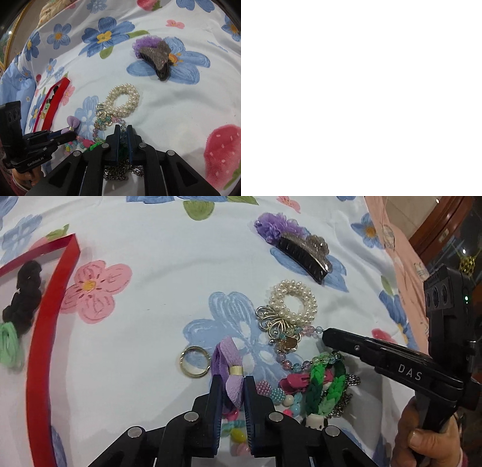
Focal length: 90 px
Input: does the spot at pixel (56, 71) exceed 7 inches in distance from the camera
Answer in JSON.
Output: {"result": true}
Input: what's the gap in depth from the spot at pixel (134, 182) to the spot at pixel (90, 97)
Answer in inches. Answer in JSON.
Output: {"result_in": 4.4}
Input: Is the spot at pixel (59, 71) or the spot at pixel (200, 88) the nearer one? Answer in JSON.
Output: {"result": "spot at pixel (200, 88)"}
Input: Estimate depth: the spot at pixel (113, 167). Answer in inches. Answer in JSON.
Output: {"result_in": 4.0}
Input: i need the depth for the spot at pixel (66, 69)
Answer in inches. Answer in JSON.
Output: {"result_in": 15.0}
Input: Tell me the distance between the spot at pixel (66, 69) and the spot at pixel (134, 182). Answer in inches. Answer in JSON.
Output: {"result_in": 19.7}
